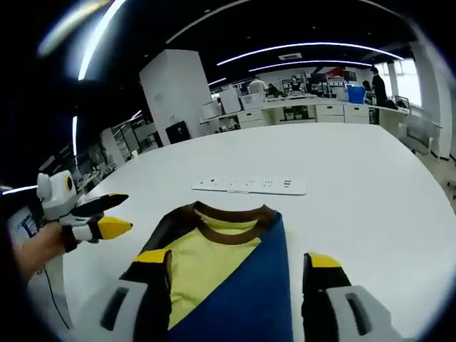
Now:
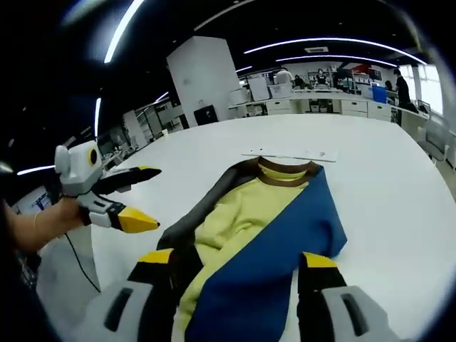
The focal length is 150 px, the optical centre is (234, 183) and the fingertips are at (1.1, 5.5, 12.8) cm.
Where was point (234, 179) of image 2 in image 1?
[170, 232]
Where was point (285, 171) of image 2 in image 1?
[231, 219]
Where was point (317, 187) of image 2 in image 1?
[272, 244]
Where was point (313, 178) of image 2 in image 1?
[266, 233]
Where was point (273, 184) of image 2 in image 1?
[214, 240]
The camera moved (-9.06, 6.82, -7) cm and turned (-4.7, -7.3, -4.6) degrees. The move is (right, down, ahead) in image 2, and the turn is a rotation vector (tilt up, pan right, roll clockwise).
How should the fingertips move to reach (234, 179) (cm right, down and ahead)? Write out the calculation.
In image 1: (170, 232)
Lens distortion: too large to triangulate
Estimated depth ≈ 33.0 cm
Right of the camera = (x − centre x) × depth ÷ focal length = (234 − 234) × 33.0 ÷ 150 = 0.0 cm
Down from the camera = (y − centre y) × depth ÷ focal length = (179 − 183) × 33.0 ÷ 150 = -0.9 cm
From the fingertips = (right, down, depth) − fingertips = (0.0, -0.9, 33.0) − (1.1, 5.5, 12.8) = (-1.1, -6.4, 20.2) cm
Between the fingers? no
